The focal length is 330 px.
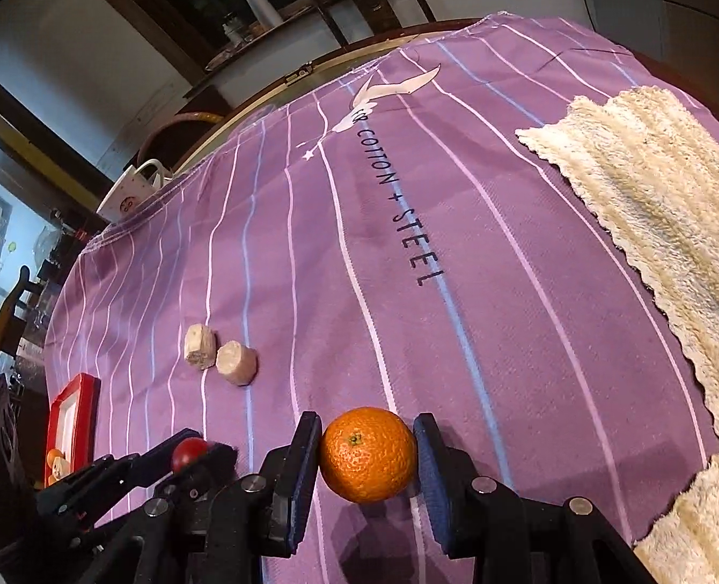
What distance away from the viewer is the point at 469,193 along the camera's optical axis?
0.179 m

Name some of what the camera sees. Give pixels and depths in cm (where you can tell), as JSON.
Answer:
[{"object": "red fruit", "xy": [187, 451], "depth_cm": 15.5}, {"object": "cream towel", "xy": [691, 287]}]

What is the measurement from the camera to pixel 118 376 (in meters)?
0.283

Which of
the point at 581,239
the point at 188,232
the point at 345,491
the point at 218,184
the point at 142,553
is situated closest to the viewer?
the point at 142,553

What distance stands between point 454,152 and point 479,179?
38 mm

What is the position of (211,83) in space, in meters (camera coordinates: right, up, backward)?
(-0.702, 1.033, -1.247)

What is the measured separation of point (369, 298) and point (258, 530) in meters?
0.129

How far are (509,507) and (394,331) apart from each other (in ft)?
0.350

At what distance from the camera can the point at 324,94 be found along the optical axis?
39.1cm

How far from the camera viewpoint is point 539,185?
0.532 ft

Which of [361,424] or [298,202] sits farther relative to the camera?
[298,202]

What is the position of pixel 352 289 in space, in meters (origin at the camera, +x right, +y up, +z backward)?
(-0.004, 0.001, -0.179)

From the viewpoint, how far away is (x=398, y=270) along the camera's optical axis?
0.176 metres

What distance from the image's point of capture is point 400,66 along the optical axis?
1.028 ft

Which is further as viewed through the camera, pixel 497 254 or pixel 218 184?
pixel 218 184

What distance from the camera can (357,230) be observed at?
19.5 cm

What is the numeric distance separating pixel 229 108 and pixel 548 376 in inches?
68.33

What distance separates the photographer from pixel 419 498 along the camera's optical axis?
11.4cm
